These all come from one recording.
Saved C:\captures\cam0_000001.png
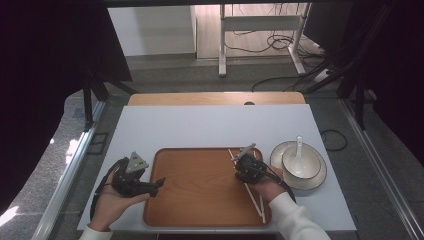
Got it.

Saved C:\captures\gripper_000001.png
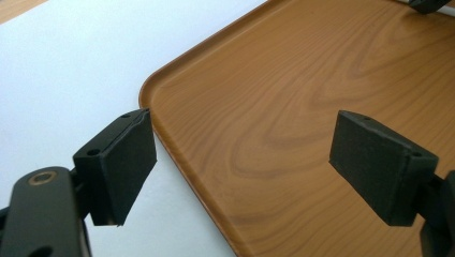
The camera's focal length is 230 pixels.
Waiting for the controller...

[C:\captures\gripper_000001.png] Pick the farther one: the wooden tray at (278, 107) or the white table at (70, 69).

the white table

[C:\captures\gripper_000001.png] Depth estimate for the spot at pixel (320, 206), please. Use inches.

around 7.0 inches

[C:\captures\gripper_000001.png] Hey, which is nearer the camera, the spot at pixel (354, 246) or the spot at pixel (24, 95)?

the spot at pixel (354, 246)

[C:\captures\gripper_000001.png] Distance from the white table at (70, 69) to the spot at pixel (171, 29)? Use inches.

around 4.9 inches

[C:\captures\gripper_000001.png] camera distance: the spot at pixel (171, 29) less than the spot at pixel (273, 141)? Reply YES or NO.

NO

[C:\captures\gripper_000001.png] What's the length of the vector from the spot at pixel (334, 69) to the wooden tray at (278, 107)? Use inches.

around 2.7 inches

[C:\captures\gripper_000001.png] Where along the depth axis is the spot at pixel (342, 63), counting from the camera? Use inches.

around 9.0 inches

